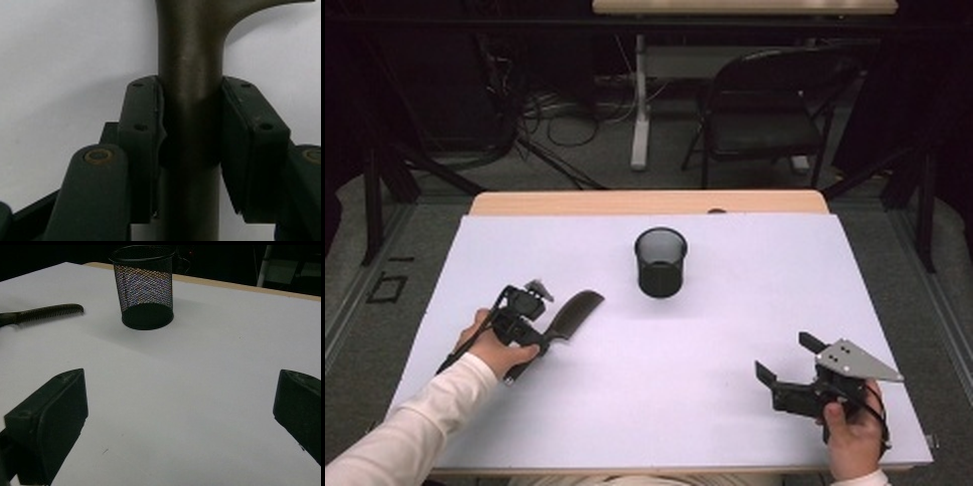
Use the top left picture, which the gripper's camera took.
camera to the dark comb seen at (196,36) longer than camera to the spot at (11,13)?
Answer: no
What's the depth to the spot at (196,158)?
Answer: 9cm
Could you estimate how far the spot at (122,133) is from the camera?
Answer: 7cm
Roughly how far is the dark comb seen at (196,36) from the spot at (11,13) in the actual scene?
Answer: 6cm
Which is closest to the camera between the spot at (30,55) and the spot at (313,158)?
Answer: the spot at (313,158)
How far does the spot at (122,133) sit from the spot at (30,55)?
Answer: 5cm
What's the distance to the spot at (298,54) from the camera position?
Answer: 11cm
What is the distance between the camera and the spot at (144,227)?
Answer: 11cm
